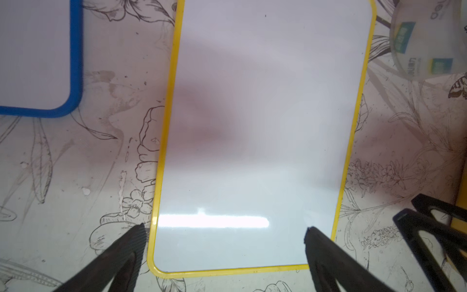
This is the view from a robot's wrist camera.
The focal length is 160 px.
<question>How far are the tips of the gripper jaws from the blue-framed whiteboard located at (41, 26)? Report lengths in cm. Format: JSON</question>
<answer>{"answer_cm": 18.7}</answer>
